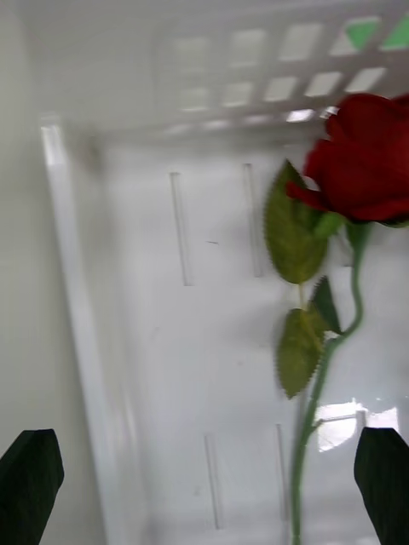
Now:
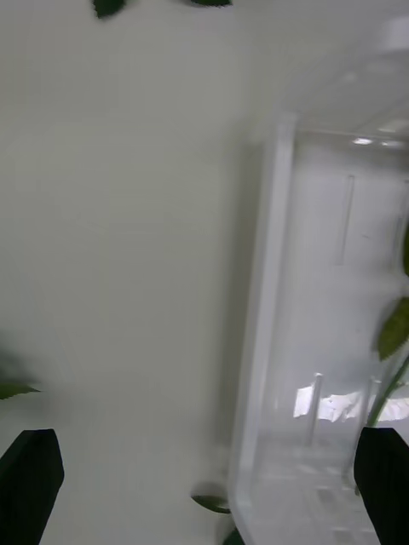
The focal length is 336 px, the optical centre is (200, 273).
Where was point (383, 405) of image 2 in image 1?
[305, 455]
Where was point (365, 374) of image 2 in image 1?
[269, 418]
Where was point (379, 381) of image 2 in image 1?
[291, 423]
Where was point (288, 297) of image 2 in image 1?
[138, 339]
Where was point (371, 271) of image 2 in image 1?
[235, 284]
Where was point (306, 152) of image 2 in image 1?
[111, 157]
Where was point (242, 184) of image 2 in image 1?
[52, 212]
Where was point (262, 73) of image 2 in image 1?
[42, 80]
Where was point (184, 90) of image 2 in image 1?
out of view
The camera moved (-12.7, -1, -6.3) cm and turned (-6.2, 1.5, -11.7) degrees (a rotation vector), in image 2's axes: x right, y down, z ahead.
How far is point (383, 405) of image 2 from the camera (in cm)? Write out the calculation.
In image 1: (305, 455)
Lens distortion: small
Corrected for the turn = (305, 455) rotated by (6.2, -1.5, 11.7) degrees = (257, 425)
Parallax in x = 257 - 383 = -126 px
Pixels from centre = 257 - 200 = 57 px
Depth = (focal length * move right - pixels from centre * move ahead) / parallax = (336 * (-12.7) - 57 * (-6.3)) / (-126) = (-4267.2 - (-359.1)) / (-126) = -3908.1 / (-126) = 31.0 cm
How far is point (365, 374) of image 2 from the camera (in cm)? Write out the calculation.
In image 1: (269, 418)
Lens distortion: small
Corrected for the turn = (269, 418) rotated by (6.2, -1.5, 11.7) degrees = (232, 386)
Parallax in x = 232 - 365 = -133 px
Pixels from centre = 232 - 200 = 32 px
Depth = (focal length * move right - pixels from centre * move ahead) / parallax = (336 * (-12.7) - 32 * (-6.3)) / (-133) = (-4267.2 - (-201.6)) / (-133) = -4065.6 / (-133) = 30.6 cm
